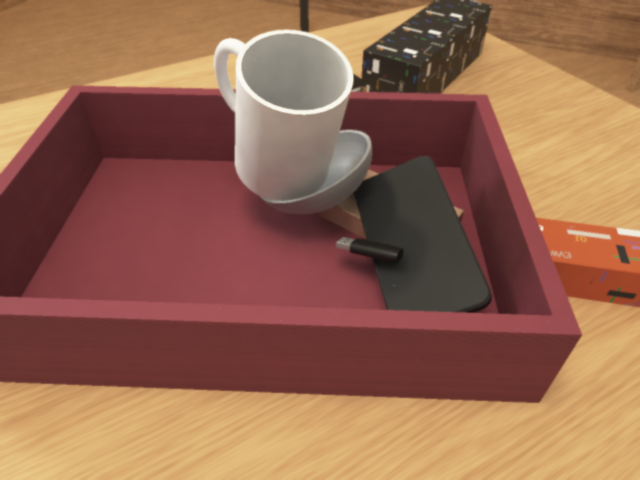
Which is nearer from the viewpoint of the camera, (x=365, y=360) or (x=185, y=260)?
(x=365, y=360)

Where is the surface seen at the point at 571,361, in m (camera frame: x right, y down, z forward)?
(0.172, 0.083, 0.345)

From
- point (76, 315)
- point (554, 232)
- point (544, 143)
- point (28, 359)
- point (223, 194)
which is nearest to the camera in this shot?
point (76, 315)

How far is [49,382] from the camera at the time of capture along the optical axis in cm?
33.0

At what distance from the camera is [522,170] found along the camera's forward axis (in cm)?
50.0

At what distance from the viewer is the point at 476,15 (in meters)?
0.615

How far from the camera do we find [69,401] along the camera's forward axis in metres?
0.323

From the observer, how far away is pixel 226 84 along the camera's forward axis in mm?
395

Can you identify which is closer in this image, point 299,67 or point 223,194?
point 299,67

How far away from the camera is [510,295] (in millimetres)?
346

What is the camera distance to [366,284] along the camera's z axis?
389 mm

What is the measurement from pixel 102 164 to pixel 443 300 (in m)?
0.357

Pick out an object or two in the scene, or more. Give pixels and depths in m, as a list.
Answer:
- phone [425, 240]: 0.373 m
- box [427, 49]: 0.546 m

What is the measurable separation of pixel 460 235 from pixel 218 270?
0.187 meters

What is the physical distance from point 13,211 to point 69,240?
0.200 feet

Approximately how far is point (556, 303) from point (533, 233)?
57mm

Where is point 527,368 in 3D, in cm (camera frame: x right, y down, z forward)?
(12.1, 7.5, 29.5)

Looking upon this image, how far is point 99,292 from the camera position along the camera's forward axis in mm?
383
